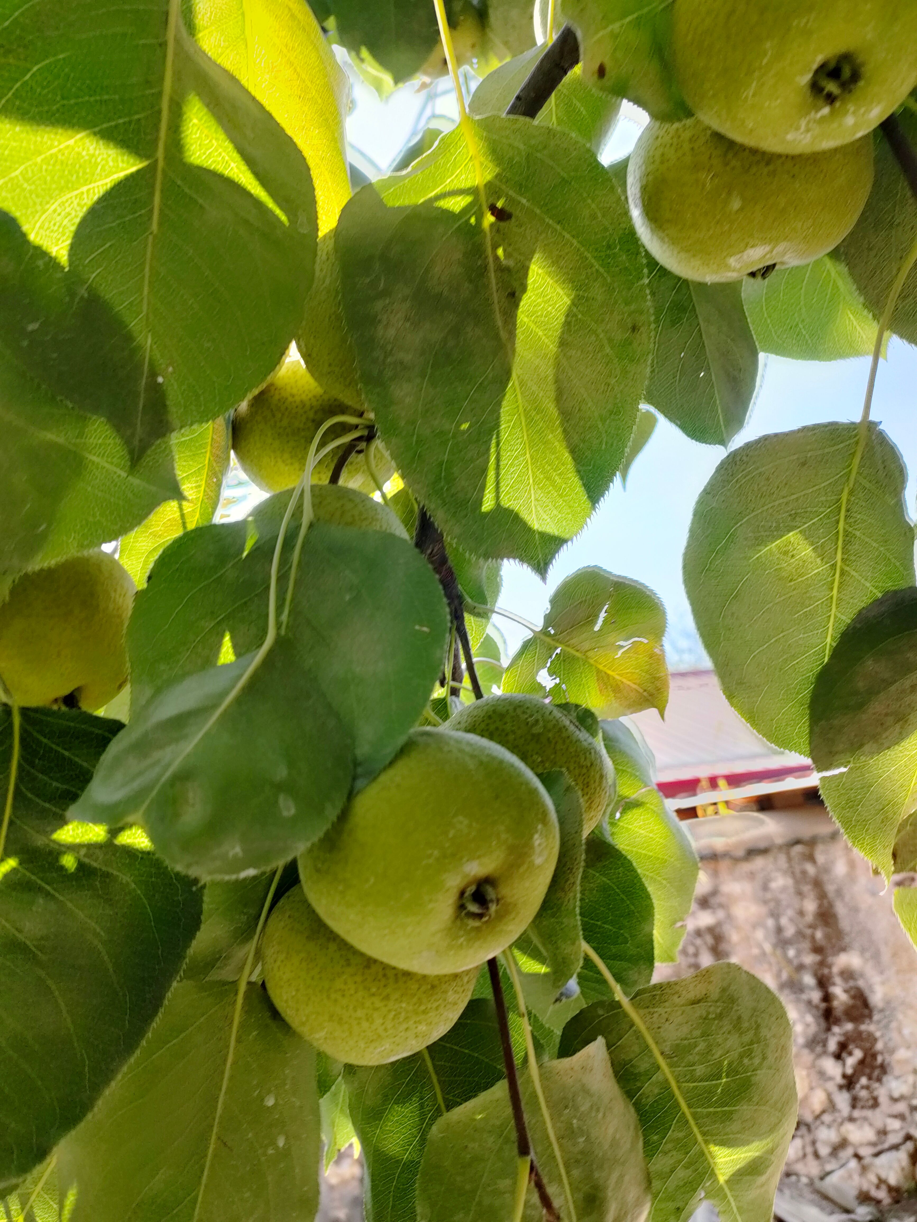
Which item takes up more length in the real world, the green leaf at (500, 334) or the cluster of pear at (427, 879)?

green leaf

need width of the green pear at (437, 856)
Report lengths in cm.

6.0

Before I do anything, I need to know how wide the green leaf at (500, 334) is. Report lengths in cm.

8.1

